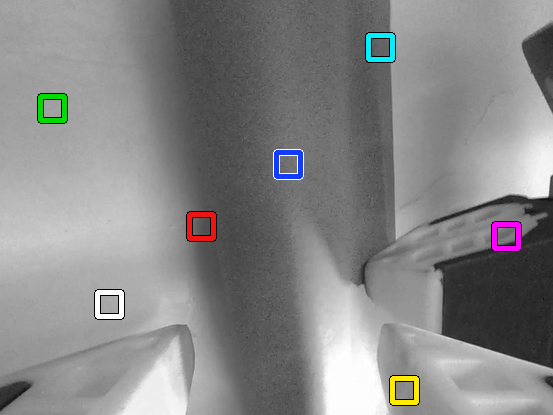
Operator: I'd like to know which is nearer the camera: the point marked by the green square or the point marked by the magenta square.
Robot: point marked by the green square
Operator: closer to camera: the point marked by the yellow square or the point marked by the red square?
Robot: point marked by the yellow square
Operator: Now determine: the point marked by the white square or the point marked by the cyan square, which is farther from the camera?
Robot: point marked by the cyan square
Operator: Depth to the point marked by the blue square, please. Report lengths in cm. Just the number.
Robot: 10.6
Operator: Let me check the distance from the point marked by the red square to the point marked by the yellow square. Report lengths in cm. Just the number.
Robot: 6.7
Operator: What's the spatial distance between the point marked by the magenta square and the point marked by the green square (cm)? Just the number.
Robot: 13.9
